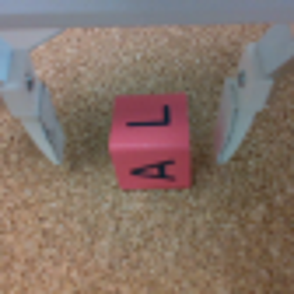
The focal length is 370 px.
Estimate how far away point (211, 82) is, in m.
0.229
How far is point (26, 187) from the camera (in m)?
0.198
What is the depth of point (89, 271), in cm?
17.0
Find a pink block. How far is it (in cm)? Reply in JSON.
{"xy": [148, 141], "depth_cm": 17.0}
